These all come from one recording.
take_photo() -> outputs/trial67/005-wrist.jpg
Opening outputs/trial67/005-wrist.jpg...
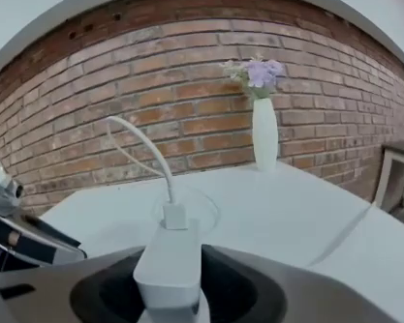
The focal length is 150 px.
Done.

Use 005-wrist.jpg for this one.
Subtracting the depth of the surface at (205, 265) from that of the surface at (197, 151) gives 42.5 centimeters.
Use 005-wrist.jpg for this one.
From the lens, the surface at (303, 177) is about 37.5 centimeters away.
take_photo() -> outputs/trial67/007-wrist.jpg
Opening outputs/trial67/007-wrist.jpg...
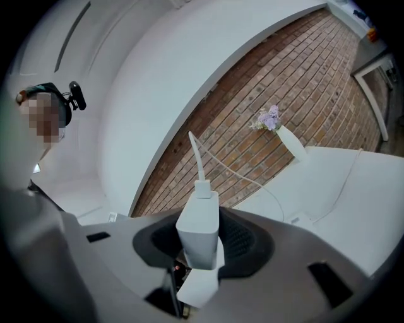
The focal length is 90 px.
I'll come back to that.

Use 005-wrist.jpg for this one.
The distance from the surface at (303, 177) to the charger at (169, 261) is 42.4 centimeters.
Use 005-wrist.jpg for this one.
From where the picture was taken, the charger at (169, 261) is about 7.2 centimeters away.
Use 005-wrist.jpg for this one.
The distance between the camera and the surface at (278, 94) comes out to 51.2 centimeters.
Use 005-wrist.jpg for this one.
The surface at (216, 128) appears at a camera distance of 50.4 centimeters.
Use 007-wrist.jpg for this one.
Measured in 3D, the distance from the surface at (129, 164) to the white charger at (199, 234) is 112.4 centimeters.
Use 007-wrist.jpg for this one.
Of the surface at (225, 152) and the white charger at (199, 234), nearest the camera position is the white charger at (199, 234).
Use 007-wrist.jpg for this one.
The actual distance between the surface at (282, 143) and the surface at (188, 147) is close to 65.5 centimeters.
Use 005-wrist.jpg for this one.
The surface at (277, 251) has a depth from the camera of 16.6 centimeters.
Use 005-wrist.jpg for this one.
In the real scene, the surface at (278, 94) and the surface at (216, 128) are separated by 27.7 centimeters, point to point.
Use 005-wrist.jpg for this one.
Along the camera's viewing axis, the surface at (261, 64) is 34.9 centimeters out.
